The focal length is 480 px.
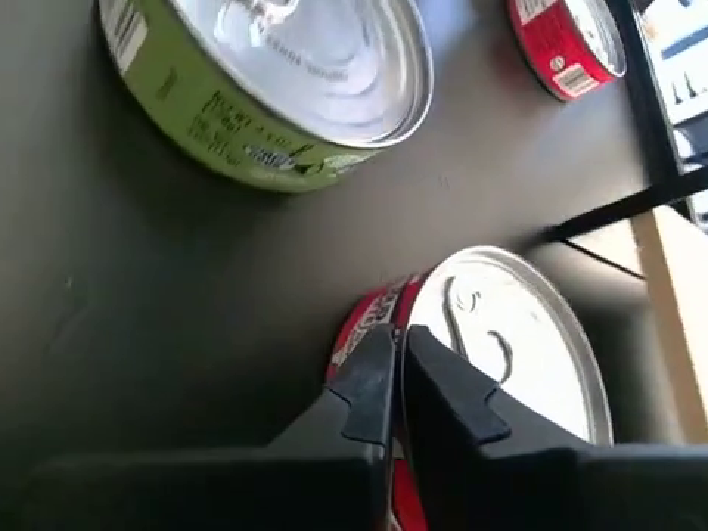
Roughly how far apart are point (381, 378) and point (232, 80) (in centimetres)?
6.5

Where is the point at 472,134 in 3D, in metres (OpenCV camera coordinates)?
(0.054, -0.059, 0.216)

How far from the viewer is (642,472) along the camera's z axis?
0.034 metres

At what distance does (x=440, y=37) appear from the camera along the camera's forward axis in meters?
0.220

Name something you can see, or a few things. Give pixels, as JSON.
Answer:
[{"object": "silver lid", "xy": [503, 368]}]

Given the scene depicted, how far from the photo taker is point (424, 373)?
0.266ft

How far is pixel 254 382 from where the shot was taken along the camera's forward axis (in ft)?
0.368

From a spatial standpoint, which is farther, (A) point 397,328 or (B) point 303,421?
(A) point 397,328

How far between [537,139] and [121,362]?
0.799ft

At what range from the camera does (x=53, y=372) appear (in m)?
0.087

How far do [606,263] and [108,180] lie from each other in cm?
27.7

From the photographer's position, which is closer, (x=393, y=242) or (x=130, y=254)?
(x=130, y=254)

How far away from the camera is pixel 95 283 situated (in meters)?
0.095

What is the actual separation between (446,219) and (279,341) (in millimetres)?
91

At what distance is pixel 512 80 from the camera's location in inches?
10.39

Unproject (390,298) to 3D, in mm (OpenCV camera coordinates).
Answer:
(9, 8, 121)

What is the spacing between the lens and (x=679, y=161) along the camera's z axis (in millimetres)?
402

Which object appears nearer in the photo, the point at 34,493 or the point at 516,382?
the point at 34,493
